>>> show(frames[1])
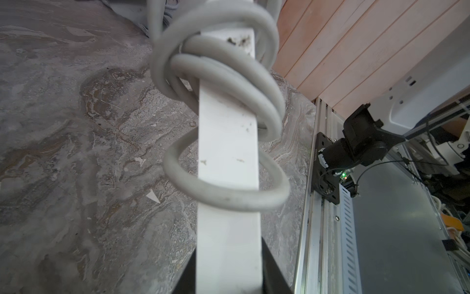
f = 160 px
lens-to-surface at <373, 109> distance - 12 inches
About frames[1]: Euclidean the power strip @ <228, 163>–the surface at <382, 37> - 26 inches
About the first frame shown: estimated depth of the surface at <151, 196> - 8 inches
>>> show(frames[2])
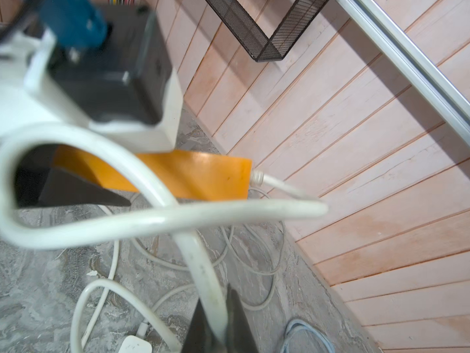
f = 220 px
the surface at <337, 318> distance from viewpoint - 20 inches
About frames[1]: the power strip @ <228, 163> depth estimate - 2 inches
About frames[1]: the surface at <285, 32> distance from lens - 21 inches
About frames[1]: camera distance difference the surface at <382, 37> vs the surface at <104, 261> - 12 inches
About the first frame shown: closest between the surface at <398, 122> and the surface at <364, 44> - the surface at <398, 122>
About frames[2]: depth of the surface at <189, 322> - 13 inches
